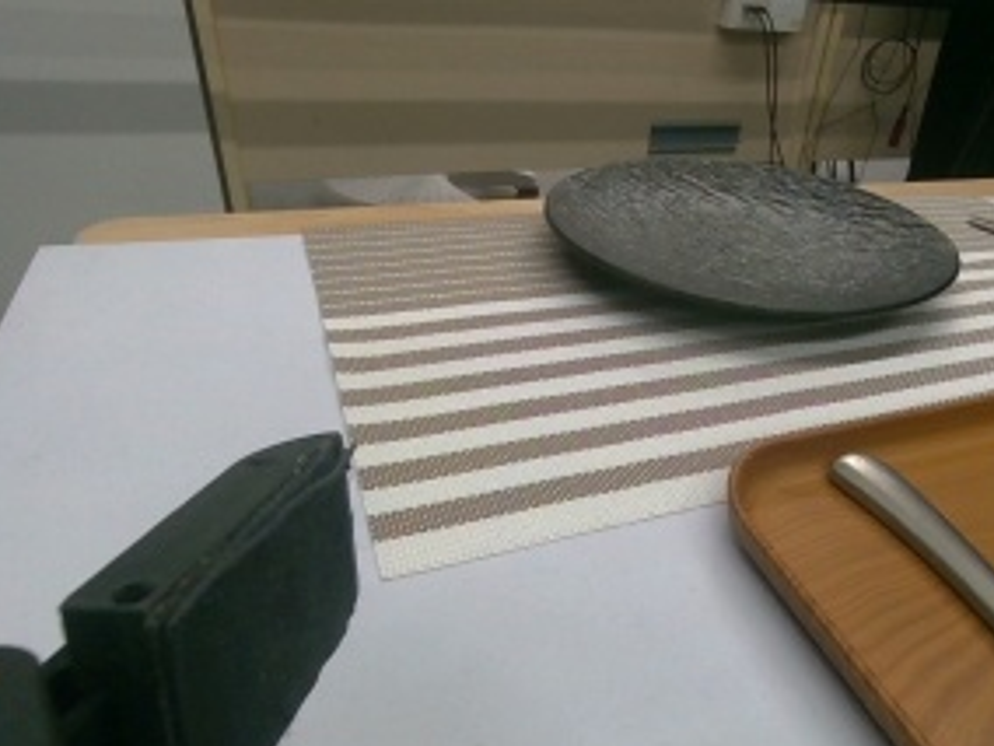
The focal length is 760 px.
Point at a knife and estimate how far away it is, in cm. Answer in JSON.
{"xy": [866, 481], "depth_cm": 23.6}
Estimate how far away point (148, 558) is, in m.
0.07
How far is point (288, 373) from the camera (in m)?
0.27
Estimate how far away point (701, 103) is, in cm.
153.7
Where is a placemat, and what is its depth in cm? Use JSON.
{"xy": [561, 397], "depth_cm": 27.5}
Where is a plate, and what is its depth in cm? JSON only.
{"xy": [754, 236], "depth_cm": 40.9}
